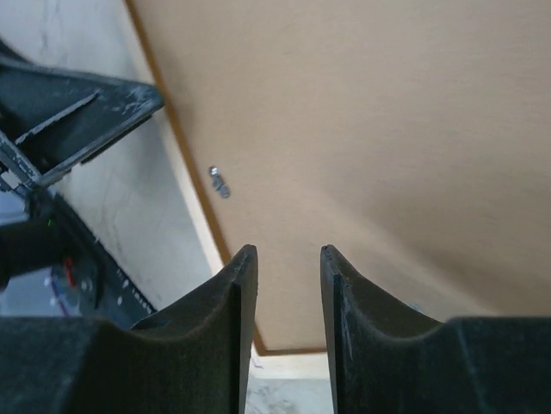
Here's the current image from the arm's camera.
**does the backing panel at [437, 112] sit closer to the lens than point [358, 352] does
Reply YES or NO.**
NO.

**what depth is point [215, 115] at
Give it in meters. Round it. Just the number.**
0.23

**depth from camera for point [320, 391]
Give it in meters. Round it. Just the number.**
0.23

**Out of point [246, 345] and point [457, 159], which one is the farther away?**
point [457, 159]

